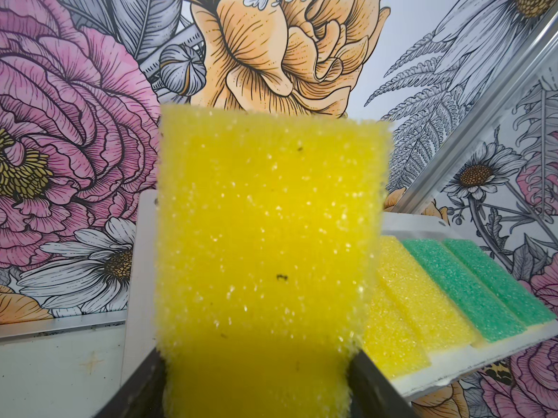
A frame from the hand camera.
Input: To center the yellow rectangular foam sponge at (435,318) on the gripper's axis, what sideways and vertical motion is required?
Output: The in-plane displacement from the gripper axis to the yellow rectangular foam sponge at (435,318) amounts to 15.9cm right and 9.4cm down.
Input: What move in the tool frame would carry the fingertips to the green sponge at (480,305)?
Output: The TCP reaches the green sponge at (480,305) after a tool-frame translation of 23.5cm right, 11.4cm down and 11.9cm forward.
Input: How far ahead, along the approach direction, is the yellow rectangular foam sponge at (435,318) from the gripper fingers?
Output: The yellow rectangular foam sponge at (435,318): 8.7cm.
